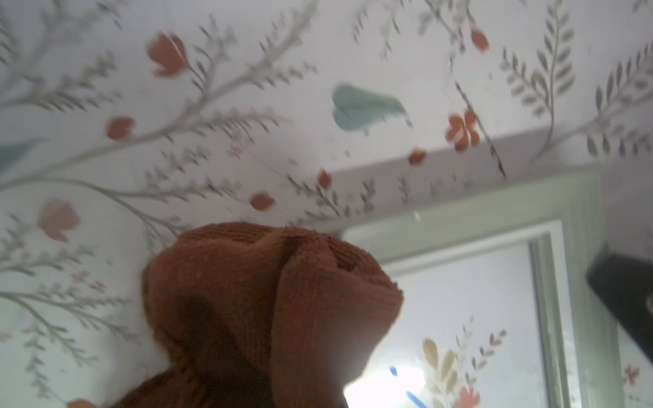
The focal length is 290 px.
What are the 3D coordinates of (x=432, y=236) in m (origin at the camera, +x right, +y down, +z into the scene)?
(0.042, 0.013, 0.121)

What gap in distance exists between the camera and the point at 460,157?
12.1cm

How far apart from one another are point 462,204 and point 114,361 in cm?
14.9

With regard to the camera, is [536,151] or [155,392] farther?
[536,151]

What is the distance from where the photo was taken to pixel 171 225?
0.355 ft

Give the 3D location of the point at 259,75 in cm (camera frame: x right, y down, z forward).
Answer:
(-2.5, -4.5, 11.0)

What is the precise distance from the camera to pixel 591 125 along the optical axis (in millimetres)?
128

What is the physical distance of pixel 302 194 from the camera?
11.4 cm

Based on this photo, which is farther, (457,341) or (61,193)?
(457,341)

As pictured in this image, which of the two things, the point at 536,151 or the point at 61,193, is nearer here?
the point at 61,193

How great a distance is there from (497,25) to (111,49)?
14.7 cm

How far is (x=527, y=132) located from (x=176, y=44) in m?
0.141

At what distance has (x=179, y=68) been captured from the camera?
0.106 m

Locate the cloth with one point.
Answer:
(256, 304)

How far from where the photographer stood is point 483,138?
12.2 centimetres

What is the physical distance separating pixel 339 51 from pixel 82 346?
0.145m

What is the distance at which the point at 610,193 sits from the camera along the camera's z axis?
0.427 ft

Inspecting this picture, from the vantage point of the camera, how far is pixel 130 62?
103 mm
